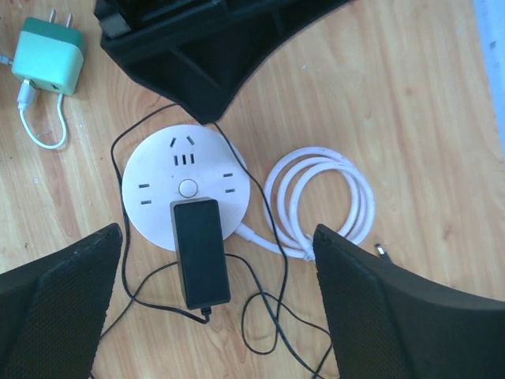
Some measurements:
Q1. Of the round white power strip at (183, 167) and the plug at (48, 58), how many sit further right in the photo than the plug: none or one?
A1. One.

Q2. If this photo were flipped vertically, which side of the plug would the round white power strip appear on, right or left?
A2. Right.

